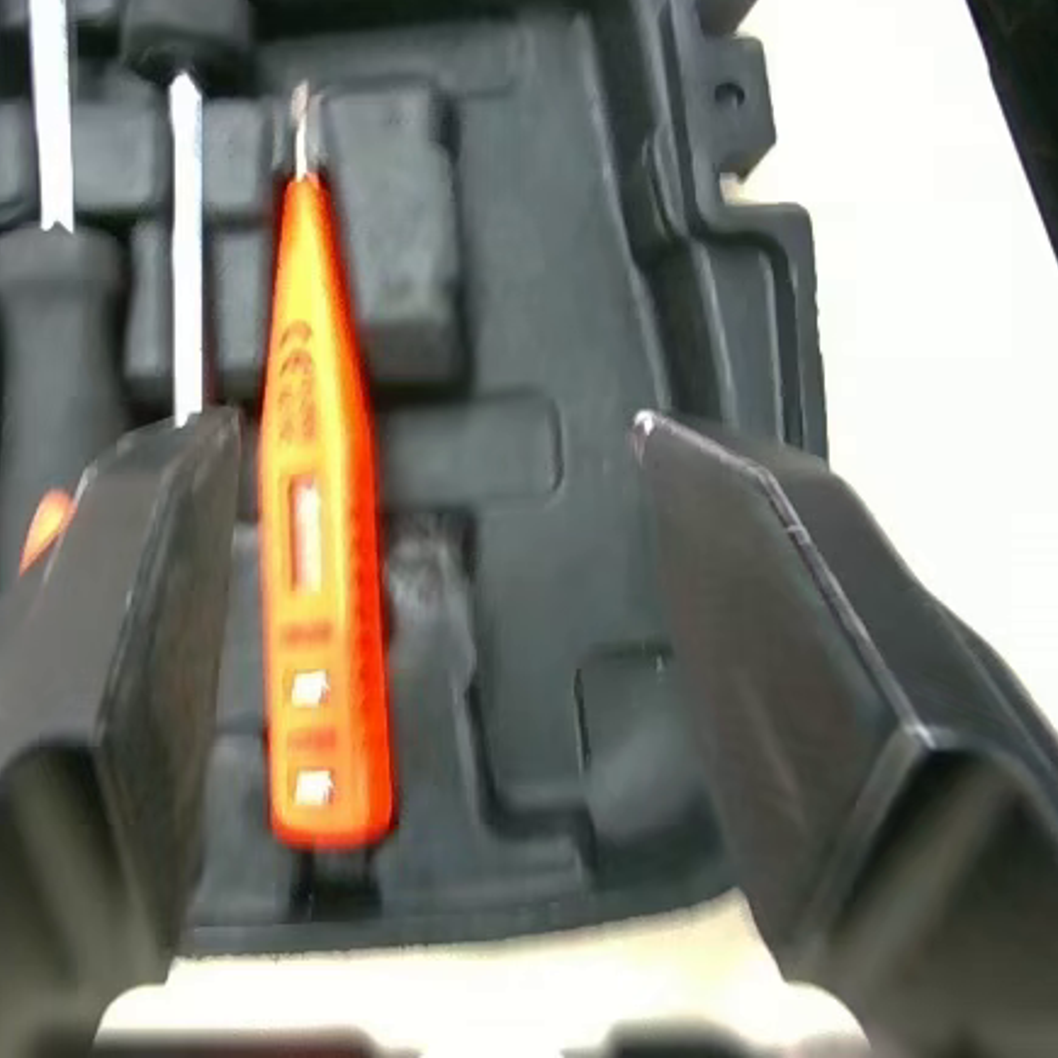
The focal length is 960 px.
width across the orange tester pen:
1.9 cm
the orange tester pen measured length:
12.8 cm
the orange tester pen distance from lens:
14.8 cm
